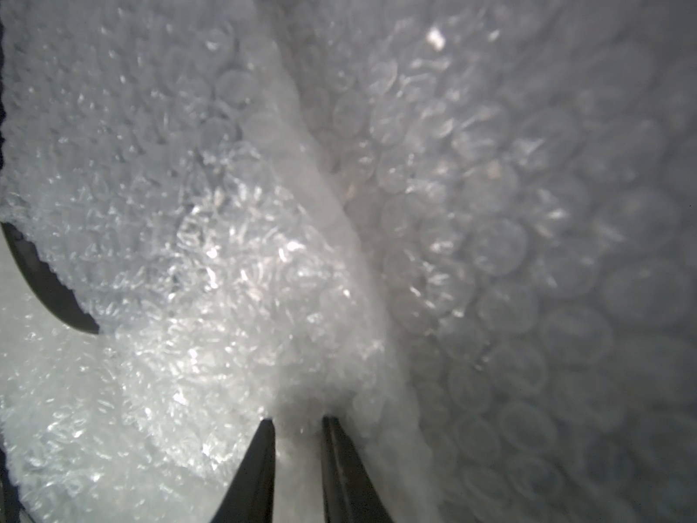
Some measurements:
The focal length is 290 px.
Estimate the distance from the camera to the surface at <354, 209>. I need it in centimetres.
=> About 7.3 centimetres
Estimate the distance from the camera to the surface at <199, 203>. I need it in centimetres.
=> About 7.9 centimetres
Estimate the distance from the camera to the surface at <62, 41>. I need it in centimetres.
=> About 8.5 centimetres
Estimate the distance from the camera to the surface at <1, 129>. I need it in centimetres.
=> About 10.6 centimetres
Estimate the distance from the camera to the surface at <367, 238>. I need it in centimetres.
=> About 7.3 centimetres
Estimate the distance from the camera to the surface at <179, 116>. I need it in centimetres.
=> About 7.6 centimetres
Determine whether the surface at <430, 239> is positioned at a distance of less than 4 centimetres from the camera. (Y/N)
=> N
